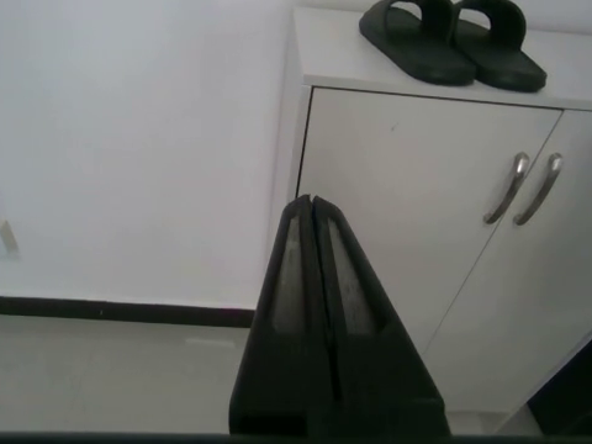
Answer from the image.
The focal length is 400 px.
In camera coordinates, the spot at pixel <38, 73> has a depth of 55.6 cm.
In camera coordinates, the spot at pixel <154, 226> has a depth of 73.3 cm.
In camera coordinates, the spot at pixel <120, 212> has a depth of 70.9 cm.
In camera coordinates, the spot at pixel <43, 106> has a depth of 58.5 cm.
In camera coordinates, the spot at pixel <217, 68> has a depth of 57.2 cm.
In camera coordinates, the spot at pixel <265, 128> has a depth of 62.7 cm.
